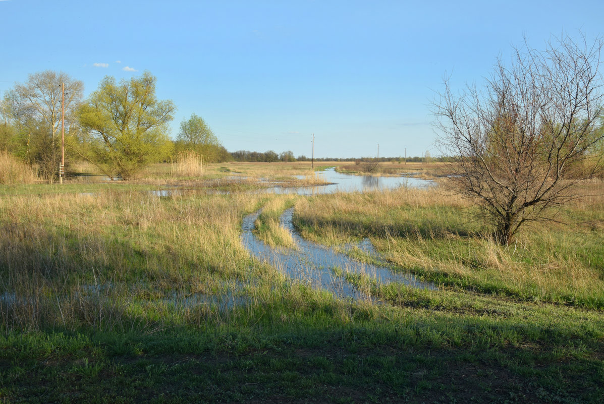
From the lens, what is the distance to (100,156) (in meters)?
32.7

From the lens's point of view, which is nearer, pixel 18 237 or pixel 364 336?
pixel 364 336

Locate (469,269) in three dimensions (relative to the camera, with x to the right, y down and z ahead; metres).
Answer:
(4.08, 1.63, 8.65)

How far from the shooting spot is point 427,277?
8.42 m

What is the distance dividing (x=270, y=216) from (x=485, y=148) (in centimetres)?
981

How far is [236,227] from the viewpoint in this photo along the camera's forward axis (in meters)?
13.5

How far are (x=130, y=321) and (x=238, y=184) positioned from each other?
26.5 metres

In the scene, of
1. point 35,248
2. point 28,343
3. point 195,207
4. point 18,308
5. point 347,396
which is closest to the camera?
point 347,396

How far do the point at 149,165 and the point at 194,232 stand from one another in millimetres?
28472

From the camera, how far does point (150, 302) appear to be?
247 inches

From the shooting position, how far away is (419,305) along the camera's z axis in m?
6.49

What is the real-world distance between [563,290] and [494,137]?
170 inches

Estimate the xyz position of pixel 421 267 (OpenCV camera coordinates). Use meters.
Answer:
(2.99, 1.64, 8.89)

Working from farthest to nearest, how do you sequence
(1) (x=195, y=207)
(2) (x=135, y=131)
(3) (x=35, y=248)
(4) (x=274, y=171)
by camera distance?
(4) (x=274, y=171) > (2) (x=135, y=131) > (1) (x=195, y=207) > (3) (x=35, y=248)

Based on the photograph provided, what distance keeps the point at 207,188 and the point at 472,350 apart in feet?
83.3

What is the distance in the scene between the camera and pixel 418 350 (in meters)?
4.33

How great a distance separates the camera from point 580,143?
8930mm

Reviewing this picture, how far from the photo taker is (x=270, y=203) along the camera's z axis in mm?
19938

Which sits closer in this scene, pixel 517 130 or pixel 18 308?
pixel 18 308

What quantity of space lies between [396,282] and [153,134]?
3209 centimetres

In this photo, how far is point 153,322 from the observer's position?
538 centimetres

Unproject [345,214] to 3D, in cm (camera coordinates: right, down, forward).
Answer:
(206, 59, 1669)

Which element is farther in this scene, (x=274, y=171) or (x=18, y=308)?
(x=274, y=171)
